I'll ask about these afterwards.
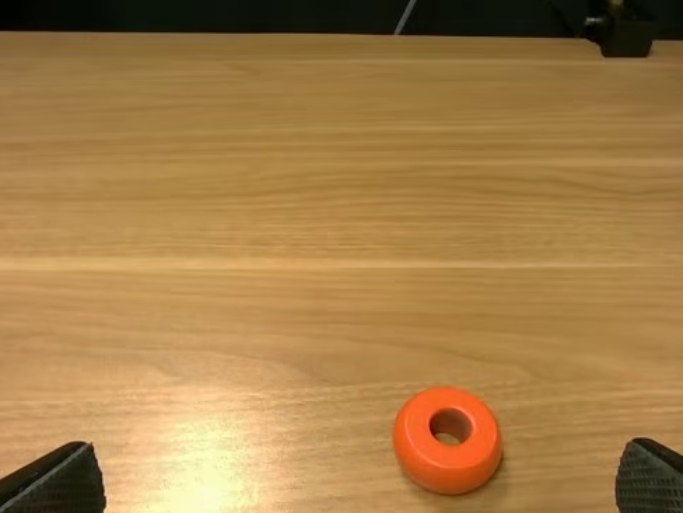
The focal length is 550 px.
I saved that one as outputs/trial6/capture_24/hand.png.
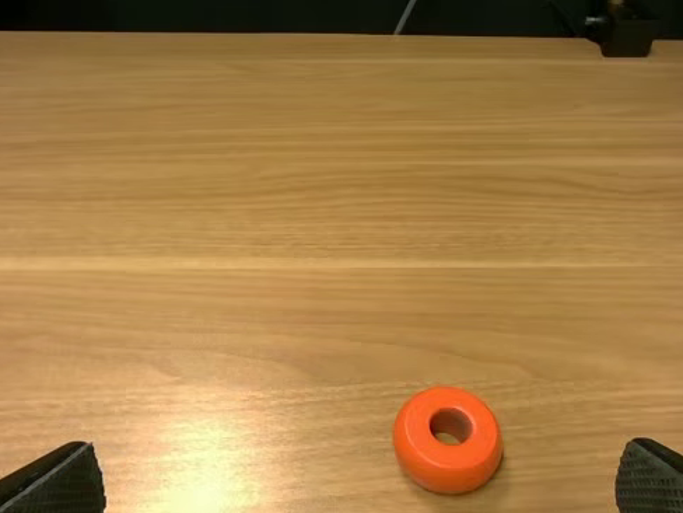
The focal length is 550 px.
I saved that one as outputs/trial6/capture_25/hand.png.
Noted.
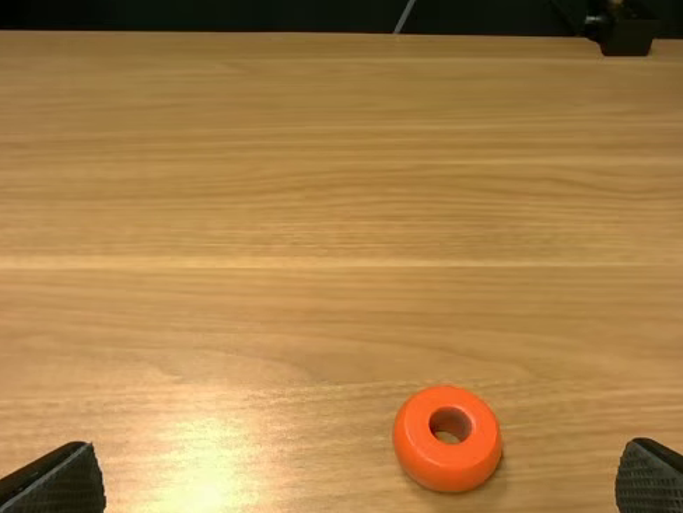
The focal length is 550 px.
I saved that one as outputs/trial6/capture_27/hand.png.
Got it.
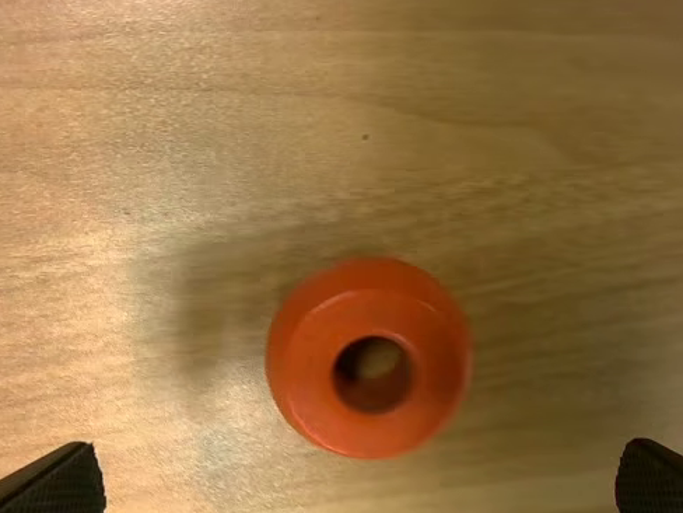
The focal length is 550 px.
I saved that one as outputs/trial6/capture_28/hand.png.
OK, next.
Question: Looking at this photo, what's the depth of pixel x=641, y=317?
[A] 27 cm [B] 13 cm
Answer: [B]

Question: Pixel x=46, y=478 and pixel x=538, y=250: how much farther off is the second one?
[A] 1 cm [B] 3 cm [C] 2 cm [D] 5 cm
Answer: [D]

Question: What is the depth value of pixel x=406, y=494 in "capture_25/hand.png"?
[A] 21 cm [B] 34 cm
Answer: [A]

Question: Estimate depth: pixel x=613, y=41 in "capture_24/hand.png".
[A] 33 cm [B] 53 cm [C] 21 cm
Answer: [B]

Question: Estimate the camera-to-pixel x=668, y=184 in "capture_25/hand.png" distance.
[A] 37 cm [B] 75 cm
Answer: [A]

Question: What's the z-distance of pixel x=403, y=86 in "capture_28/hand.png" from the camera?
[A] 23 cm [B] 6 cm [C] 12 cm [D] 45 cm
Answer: [C]

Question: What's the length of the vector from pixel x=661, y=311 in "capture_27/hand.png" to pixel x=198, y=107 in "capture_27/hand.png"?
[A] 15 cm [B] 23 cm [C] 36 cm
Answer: [C]

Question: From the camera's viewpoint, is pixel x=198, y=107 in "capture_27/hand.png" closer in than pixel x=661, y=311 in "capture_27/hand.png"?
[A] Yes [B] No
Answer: [B]

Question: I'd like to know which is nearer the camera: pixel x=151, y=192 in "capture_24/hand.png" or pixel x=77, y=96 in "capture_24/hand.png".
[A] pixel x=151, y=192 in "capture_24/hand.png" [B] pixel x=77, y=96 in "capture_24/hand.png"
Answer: [A]

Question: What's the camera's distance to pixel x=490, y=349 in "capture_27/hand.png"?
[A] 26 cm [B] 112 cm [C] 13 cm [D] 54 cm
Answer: [A]

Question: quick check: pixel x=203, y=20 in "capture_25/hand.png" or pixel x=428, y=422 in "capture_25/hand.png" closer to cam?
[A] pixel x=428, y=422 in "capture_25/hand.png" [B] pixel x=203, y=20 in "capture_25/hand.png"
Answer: [A]

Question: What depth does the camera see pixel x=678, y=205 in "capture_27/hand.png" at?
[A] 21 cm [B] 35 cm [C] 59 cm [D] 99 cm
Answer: [B]

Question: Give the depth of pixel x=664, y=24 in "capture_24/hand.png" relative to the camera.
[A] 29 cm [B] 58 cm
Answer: [B]

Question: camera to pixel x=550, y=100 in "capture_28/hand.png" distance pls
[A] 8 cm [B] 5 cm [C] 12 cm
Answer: [C]

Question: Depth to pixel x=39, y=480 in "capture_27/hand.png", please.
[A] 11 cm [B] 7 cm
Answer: [B]

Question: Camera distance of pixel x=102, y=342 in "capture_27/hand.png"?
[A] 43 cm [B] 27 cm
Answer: [B]

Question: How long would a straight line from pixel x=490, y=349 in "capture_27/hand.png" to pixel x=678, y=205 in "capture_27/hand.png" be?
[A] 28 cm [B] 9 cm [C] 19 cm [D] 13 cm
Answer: [C]

